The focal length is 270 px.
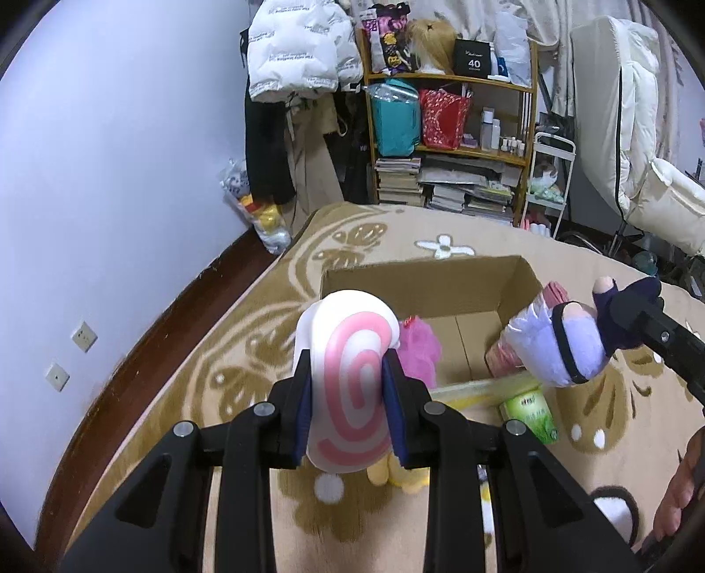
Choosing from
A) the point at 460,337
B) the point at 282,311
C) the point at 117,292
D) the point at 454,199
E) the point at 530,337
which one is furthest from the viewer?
the point at 454,199

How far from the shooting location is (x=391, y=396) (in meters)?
0.09

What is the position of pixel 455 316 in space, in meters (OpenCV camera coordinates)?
(0.151, 0.040, 0.362)

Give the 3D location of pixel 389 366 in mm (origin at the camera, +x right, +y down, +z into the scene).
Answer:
(16, 31, 102)

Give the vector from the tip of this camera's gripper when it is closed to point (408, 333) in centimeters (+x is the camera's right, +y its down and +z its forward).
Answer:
(6.8, 1.6, 16.9)

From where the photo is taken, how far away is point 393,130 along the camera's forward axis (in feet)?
3.07

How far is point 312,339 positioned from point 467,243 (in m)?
0.47

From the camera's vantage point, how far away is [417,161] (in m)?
1.04

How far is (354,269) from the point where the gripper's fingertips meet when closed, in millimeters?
171

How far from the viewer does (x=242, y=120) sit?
3.356 ft

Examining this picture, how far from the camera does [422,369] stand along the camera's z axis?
0.27 metres

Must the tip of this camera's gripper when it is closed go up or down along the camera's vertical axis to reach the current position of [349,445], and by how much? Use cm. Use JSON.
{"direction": "down", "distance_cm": 3.0}

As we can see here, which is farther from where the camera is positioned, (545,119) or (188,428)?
(545,119)

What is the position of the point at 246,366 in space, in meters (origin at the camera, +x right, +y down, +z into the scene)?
(-0.142, 0.109, 0.349)

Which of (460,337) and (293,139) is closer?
(460,337)

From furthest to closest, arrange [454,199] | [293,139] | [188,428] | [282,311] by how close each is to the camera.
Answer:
[454,199] > [293,139] > [282,311] > [188,428]

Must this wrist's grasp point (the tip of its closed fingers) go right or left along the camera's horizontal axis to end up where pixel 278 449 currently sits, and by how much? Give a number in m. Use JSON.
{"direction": "left", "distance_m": 0.019}

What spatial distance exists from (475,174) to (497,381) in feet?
3.65

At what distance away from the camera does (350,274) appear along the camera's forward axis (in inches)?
11.72

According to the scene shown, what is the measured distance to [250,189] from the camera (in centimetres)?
102.9

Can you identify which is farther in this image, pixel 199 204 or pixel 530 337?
pixel 199 204

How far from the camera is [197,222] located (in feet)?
3.34

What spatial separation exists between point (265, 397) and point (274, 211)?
97.1 cm

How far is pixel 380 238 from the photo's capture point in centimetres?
53.5

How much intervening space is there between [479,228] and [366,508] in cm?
54.8

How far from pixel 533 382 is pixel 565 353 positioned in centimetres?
14.9

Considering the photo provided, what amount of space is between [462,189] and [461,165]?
113 mm
